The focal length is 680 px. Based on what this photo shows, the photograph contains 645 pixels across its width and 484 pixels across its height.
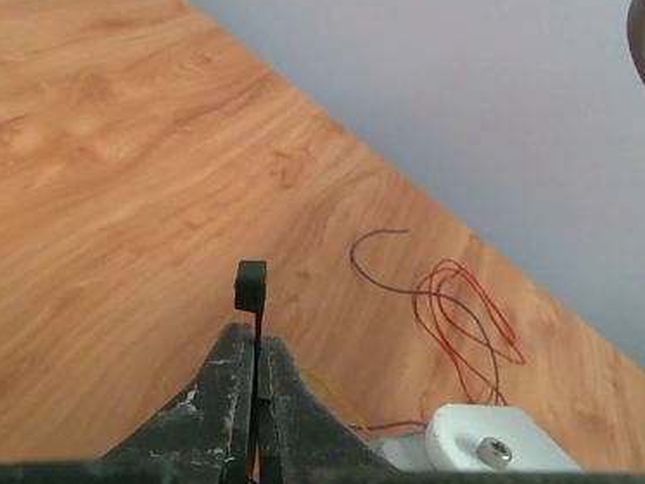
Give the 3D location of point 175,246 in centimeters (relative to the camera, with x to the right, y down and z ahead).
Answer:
(-8.6, 0.3, 38.9)

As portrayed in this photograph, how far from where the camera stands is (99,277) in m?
0.335

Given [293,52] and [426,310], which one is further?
[293,52]

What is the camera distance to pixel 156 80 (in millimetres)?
519

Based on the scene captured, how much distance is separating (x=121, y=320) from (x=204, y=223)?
0.113 metres

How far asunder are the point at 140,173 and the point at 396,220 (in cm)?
25.3

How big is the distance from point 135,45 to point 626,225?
20.02 inches

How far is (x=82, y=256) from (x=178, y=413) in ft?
0.866

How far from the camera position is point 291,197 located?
514mm

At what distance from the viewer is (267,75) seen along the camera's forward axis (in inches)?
25.89

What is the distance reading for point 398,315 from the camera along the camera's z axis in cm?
48.5

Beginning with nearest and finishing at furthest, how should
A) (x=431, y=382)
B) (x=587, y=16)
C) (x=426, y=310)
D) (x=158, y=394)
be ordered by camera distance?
(x=158, y=394)
(x=431, y=382)
(x=426, y=310)
(x=587, y=16)

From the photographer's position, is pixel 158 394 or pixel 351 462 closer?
pixel 351 462

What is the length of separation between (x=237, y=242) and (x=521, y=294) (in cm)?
32.4

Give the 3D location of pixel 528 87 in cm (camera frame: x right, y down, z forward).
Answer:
(19.9, -15.1, 68.6)

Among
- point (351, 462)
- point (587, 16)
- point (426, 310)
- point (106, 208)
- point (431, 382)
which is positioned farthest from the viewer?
point (587, 16)

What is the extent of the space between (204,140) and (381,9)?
0.295 meters

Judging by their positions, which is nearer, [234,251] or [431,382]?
[234,251]

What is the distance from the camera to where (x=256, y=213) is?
18.43 inches

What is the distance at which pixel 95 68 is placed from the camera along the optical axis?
47.7 centimetres

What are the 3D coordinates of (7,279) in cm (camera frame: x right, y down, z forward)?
(-14.5, 1.7, 29.7)

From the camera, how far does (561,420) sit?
1.706ft

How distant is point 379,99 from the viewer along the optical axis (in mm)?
731
